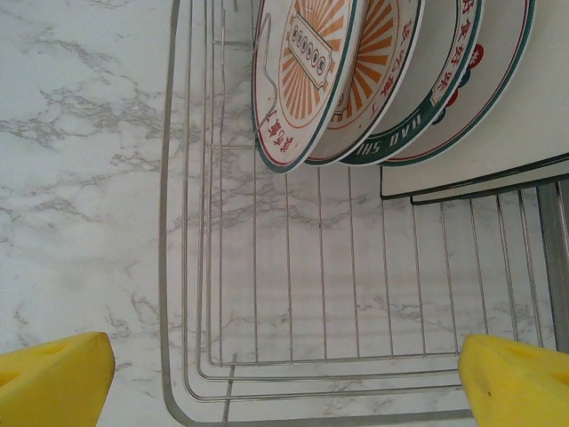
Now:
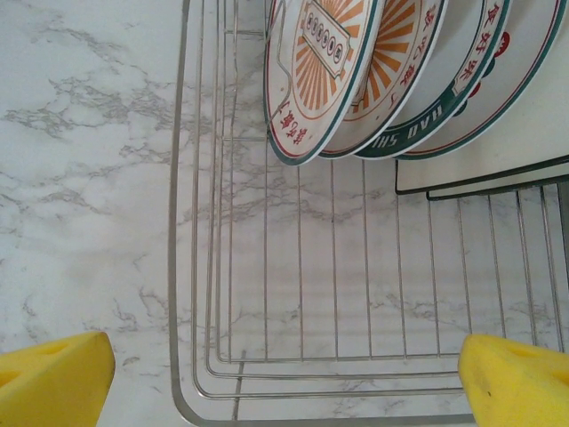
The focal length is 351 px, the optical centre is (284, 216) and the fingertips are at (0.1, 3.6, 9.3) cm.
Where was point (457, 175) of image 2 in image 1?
[438, 181]
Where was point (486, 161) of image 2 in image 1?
[465, 167]
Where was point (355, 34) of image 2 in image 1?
[336, 48]
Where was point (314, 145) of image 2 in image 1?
[300, 152]
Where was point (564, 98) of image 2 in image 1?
[535, 107]
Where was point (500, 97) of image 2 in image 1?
[476, 106]
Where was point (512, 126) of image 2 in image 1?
[488, 133]
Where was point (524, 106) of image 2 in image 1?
[499, 114]
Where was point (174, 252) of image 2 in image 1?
[165, 258]
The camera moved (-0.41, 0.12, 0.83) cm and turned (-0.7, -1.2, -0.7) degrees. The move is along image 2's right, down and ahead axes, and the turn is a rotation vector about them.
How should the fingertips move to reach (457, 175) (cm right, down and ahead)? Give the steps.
Same point in image 1: (438, 181)
Lens distortion: small
With the camera's turn undone = (438, 181) rotated by (0.7, 1.2, 0.7) degrees = (448, 178)
Disparity in x = 448 - 457 = -9 px, too small to triangulate
Depth ≈ 26.8 cm
Right of the camera = (x - centre x) * depth / focal length = (457 - 284) * 26.8 / 351 = 13.2 cm
Down from the camera = (y - centre y) * depth / focal length = (175 - 216) * 26.8 / 351 = -3.1 cm
From the fingertips = (right, down, depth) - fingertips = (13.2, -3.1, 26.8) - (0.1, 3.6, 9.3) = (13.1, -6.7, 17.5) cm
Is that point where the fingertips would close? no
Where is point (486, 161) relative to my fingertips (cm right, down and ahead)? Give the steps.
Same point in image 1: (465, 167)
Lens distortion: small, but the shift is too small to rely on once the turn is undone
Depth ≈ 25.2 cm
Right of the camera ≈ 14.7 cm
Down from the camera ≈ -4.0 cm
From the fingertips = (right, down, depth) - fingertips = (14.7, -4.0, 25.2) - (0.1, 3.6, 9.3) = (14.6, -7.6, 15.9) cm
Is that point where the fingertips would close? no
